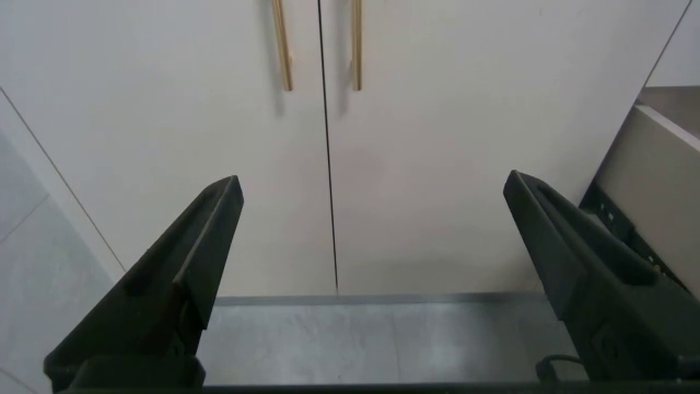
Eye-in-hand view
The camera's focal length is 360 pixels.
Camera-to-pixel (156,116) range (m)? Approximately 0.409 meters.
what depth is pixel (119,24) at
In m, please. Approximately 0.343 meters.
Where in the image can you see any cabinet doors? (327,164)
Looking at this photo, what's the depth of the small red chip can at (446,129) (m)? I don't see any small red chip can in this image.
